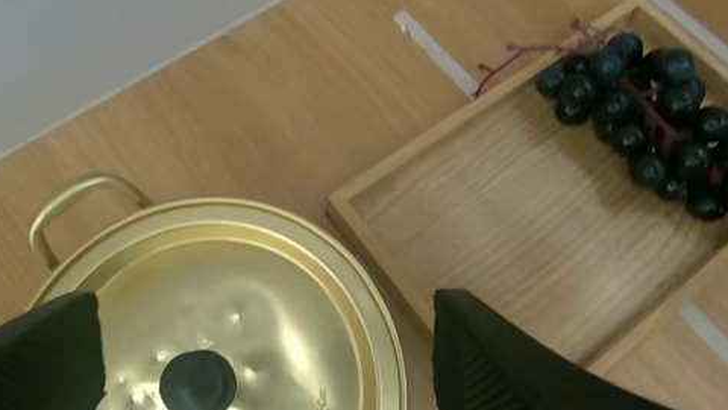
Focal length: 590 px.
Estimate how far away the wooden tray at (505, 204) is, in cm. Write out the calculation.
Actual size ≈ 16.0 cm
Edge pixels: (455, 113), (646, 335)
Apparent size = √((646 - 455)² + (335 - 113)²) = 293 px
Depth = focal length × actual size / apparent size = 590 × 16.0 / 293 = 32.2 cm
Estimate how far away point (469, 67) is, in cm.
40.2
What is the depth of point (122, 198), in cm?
35.9
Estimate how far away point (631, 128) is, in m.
0.337
